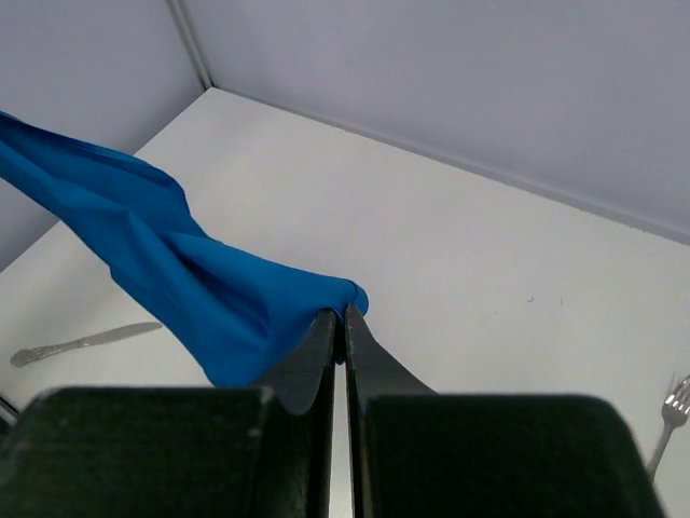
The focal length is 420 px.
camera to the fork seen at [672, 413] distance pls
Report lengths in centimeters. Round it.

51 cm

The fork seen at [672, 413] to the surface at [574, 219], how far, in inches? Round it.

12 in

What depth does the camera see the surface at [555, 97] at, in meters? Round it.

0.61 m

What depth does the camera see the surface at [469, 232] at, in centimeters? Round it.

69 cm

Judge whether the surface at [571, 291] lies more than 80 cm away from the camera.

no

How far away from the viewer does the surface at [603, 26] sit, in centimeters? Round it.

51 cm

